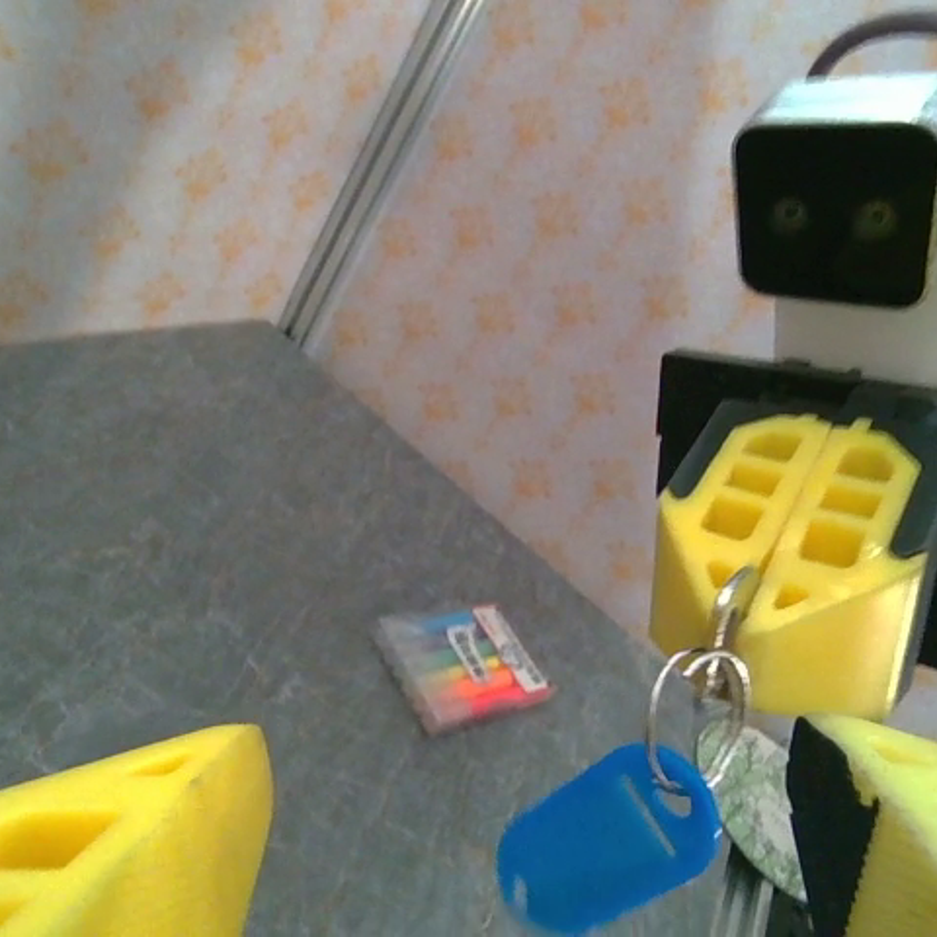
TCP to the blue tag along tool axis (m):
0.013
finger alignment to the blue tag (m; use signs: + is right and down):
+0.011, +0.033
